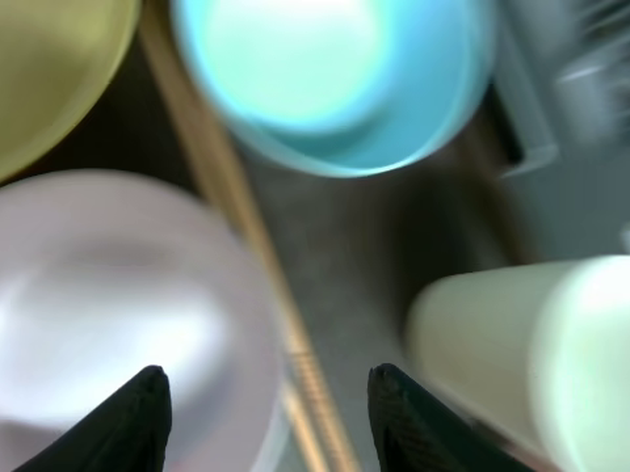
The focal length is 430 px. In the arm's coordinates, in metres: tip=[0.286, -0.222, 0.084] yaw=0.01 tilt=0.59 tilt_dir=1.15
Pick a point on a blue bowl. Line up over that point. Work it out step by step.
Blue bowl: pixel (441, 47)
Where the gripper would land: (208, 334)
Gap right in the image: about 0.090 m
Gap up in the image: about 0.118 m
Image right, in the arm's axes = (cos(yaw), sin(yaw)) = (cos(0.01), sin(0.01)) = (1.000, 0.010)
Image up, in the arm's axes = (-sin(yaw), cos(yaw)) = (-0.010, 1.000)
Move = gap right * image right + gap up * image up = 0.090 * (1.000, 0.010) + 0.118 * (-0.010, 1.000) = (0.089, 0.119) m
Goal = tip + move = (0.286, -0.222) + (0.089, 0.119) = (0.375, -0.103) m
Length of the move = sqrt(0.089^2 + 0.119^2) = 0.149 m
Lined up before the move (within 0.02 m)? 0.149 >= 0.02, so no
